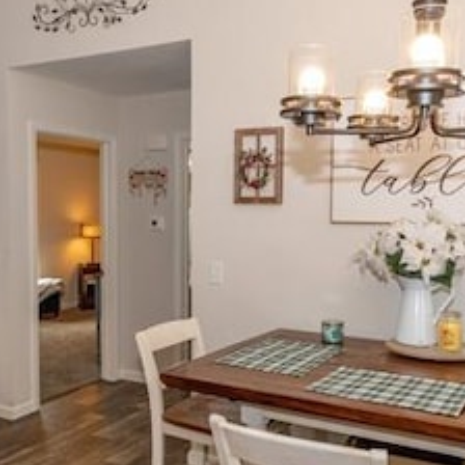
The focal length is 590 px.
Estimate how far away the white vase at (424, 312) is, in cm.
234.0
